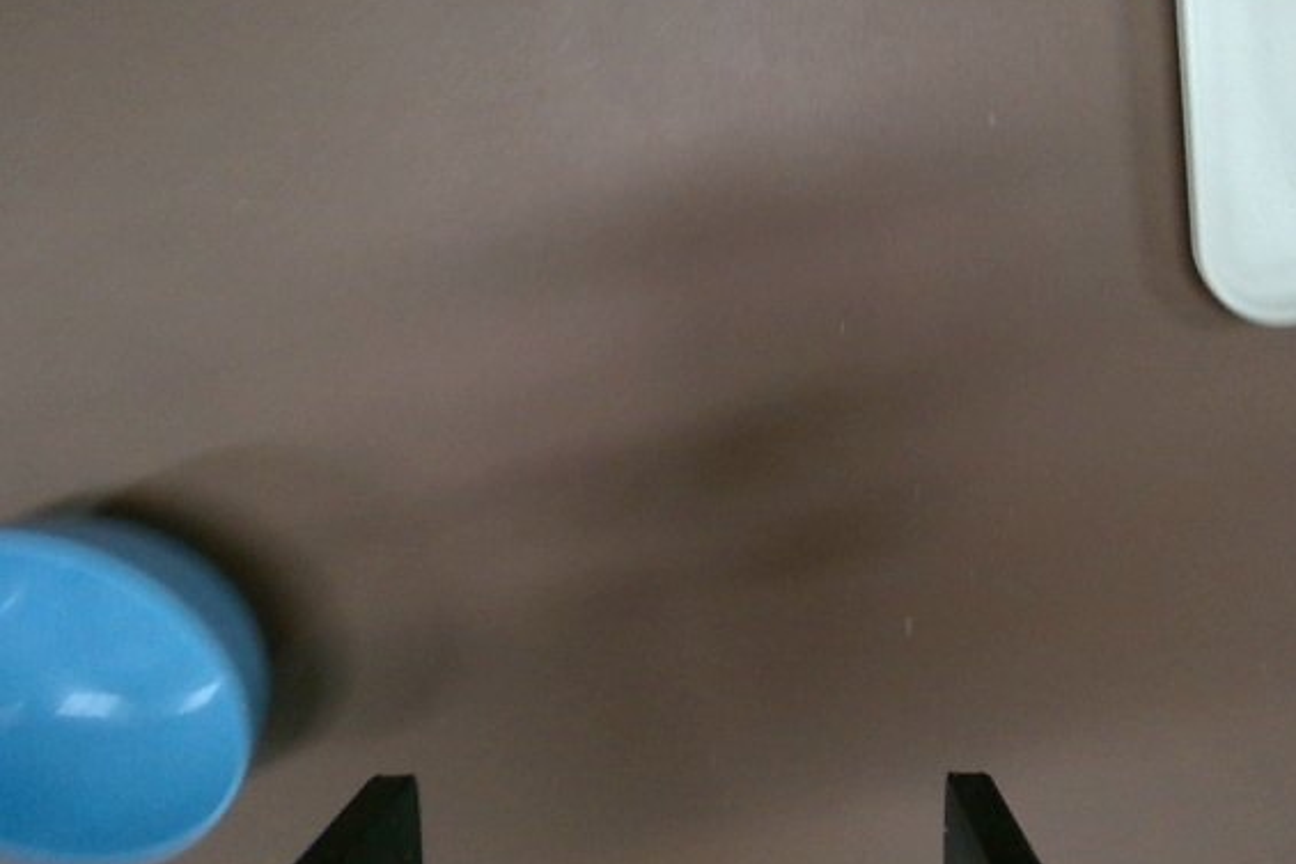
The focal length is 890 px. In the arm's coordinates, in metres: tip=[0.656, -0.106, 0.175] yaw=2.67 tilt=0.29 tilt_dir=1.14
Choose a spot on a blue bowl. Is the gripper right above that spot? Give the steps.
Blue bowl: at (134, 674)
Where the gripper would land: (704, 449)
Error right in the picture: about -0.227 m
Error up in the picture: about -0.083 m
Picture right, in the arm's axes = (cos(yaw), sin(yaw)) = (cos(2.67), sin(2.67)) = (-0.891, 0.454)
Picture up, in the arm's axes = (-sin(yaw), cos(yaw)) = (-0.454, -0.891)
Move = error right * picture right + error up * picture up = -0.227 * (-0.891, 0.454) + (-0.083) * (-0.454, -0.891) = (0.240, -0.029) m
Goal = tip + move = (0.656, -0.106) + (0.240, -0.029) = (0.896, -0.135) m
Distance to move = sqrt(0.240^2 + (-0.029)^2) = 0.242 m
Lined up (within 0.02 m)? 0.242 >= 0.02, so no
